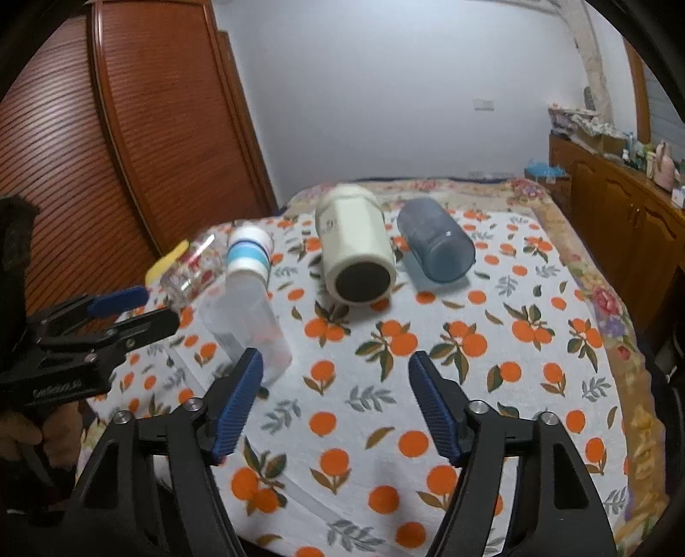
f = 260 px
Taking depth into account, what's the distance between the spot at (x=303, y=58) and the spot at (x=325, y=297) in mm? Return JSON.
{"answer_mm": 2236}
ok so the spot at (x=472, y=180) and the spot at (x=222, y=403), which one is further away from the camera in this shot
Return JSON.
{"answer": "spot at (x=472, y=180)"}
Roughly how far is the spot at (x=249, y=269) from the spot at (x=222, y=403) in the actual scene in mm? Return JSON.
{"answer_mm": 231}
I want to know how far the spot at (x=249, y=269) is from the camera. Give it in mm. Return JSON.
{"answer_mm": 292}
